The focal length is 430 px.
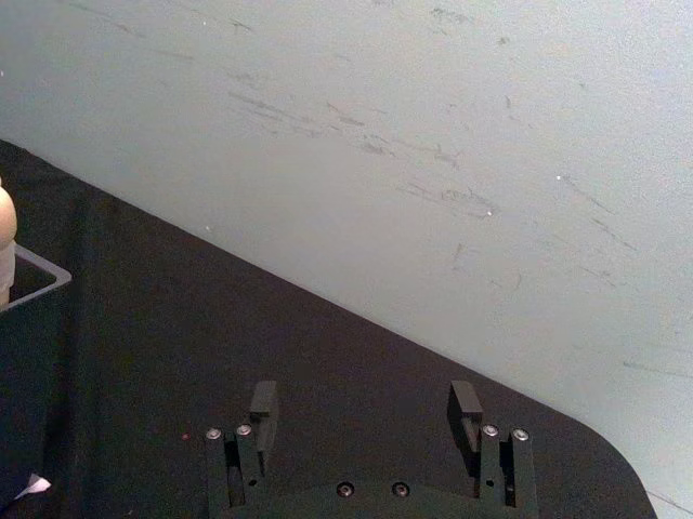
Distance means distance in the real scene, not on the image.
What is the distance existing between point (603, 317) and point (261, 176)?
0.351m

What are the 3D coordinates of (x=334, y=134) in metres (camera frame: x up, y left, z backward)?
(0.117, 0.009, -0.396)

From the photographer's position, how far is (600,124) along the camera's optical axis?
335 mm

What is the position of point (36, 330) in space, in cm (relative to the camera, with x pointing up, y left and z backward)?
(-2.6, 11.3, -15.5)

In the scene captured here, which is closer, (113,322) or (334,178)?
(113,322)

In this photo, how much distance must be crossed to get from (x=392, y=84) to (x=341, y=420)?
0.280m

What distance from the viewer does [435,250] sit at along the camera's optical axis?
40.8 centimetres

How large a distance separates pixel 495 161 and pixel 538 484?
0.267 meters

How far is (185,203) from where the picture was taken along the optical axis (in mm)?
466

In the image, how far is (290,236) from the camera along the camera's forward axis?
445 millimetres

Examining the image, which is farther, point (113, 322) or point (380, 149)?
point (380, 149)

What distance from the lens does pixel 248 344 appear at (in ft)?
1.157

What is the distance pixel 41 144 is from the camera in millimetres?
493

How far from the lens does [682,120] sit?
0.319 m

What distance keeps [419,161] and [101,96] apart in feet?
1.128

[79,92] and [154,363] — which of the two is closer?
[154,363]

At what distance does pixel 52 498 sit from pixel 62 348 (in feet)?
0.346

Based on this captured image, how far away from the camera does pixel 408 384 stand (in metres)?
0.380

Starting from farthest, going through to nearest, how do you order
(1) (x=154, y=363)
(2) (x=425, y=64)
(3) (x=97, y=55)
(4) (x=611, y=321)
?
1. (3) (x=97, y=55)
2. (4) (x=611, y=321)
3. (2) (x=425, y=64)
4. (1) (x=154, y=363)

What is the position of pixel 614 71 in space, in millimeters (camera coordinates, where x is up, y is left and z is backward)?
(143, -205, -320)

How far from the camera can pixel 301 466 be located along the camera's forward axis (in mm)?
281

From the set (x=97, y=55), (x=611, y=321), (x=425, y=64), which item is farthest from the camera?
(x=97, y=55)

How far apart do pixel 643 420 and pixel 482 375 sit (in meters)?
0.158
